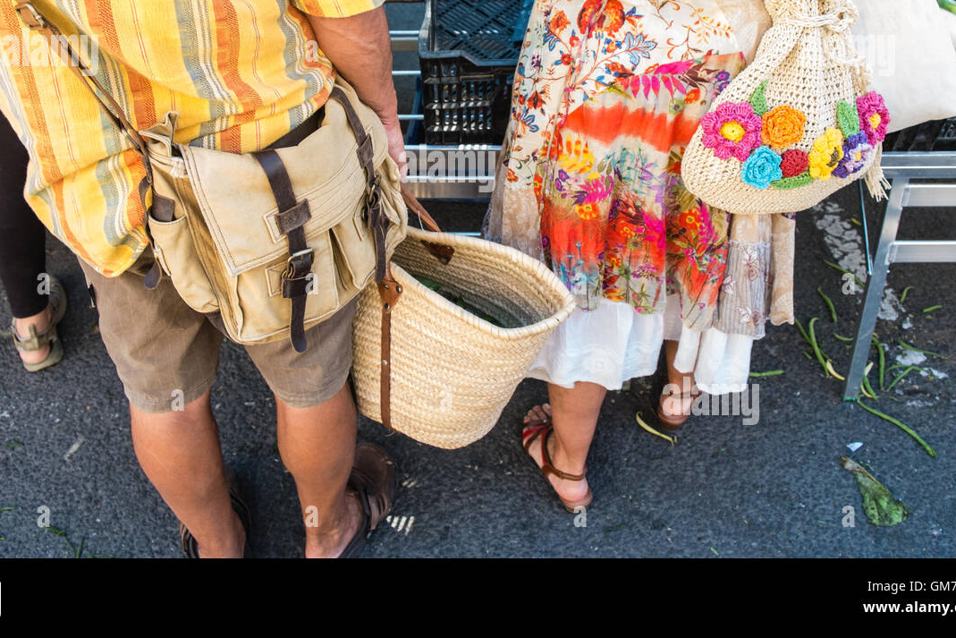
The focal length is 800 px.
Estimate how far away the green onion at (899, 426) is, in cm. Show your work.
Edge pixels: (857, 399), (936, 455)
True size ≈ 28.2 cm
Apparent size = √((936 - 857)² + (455 - 399)²) = 97 px
Distance from the camera = focal length · true size / apparent size = 800 · 28.2 / 97 = 232.6 cm
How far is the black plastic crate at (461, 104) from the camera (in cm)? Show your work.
Edge pixels: (422, 99), (511, 99)
True size ≈ 22.3 cm
Apparent size = 511 - 422 = 89 px
Distance from the camera = focal length · true size / apparent size = 800 · 22.3 / 89 = 200.4 cm
